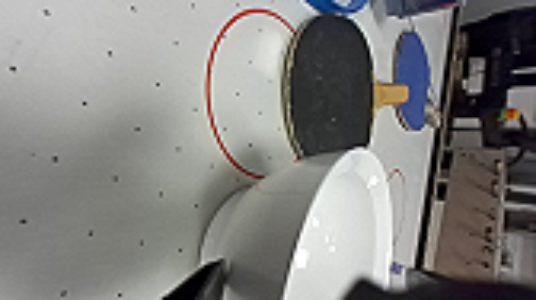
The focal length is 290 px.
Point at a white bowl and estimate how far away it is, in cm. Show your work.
Location: (333, 253)
Edge pixels: (212, 225), (390, 225)
Apparent span = 390 - 212 = 178 px
Physical span ≈ 12.0 cm
Distance = focal length * physical span / apparent span = 290 * 12.0 / 178 = 19.6 cm
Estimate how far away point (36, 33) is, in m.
0.112
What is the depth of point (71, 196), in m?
0.124
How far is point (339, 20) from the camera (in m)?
0.270
